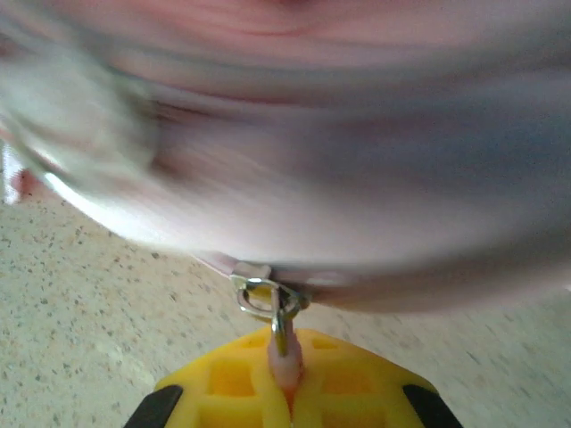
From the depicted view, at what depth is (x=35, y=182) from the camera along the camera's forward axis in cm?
20.7

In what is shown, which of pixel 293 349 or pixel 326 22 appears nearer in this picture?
pixel 293 349

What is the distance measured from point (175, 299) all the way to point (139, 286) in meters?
0.022

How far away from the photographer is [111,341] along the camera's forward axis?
18.0 cm

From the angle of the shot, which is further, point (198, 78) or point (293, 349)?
point (198, 78)

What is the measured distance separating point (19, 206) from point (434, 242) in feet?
0.751

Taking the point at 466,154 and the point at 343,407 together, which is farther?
the point at 466,154

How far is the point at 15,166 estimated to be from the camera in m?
0.208

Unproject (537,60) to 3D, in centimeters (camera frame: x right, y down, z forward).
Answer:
(10.2, -6.4, 14.1)

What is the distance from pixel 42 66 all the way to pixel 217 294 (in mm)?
163

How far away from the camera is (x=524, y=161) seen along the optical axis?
0.446 ft

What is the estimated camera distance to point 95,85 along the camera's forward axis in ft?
0.611

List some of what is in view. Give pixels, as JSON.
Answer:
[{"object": "metal ring", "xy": [260, 298]}]

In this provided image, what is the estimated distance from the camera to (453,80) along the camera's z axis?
14.6cm

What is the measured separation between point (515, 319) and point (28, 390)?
0.242m

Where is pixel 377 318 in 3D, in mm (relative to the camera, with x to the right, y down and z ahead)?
(41, 46, 158)

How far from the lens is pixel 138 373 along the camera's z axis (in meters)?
0.174

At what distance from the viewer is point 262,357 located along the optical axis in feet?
0.245
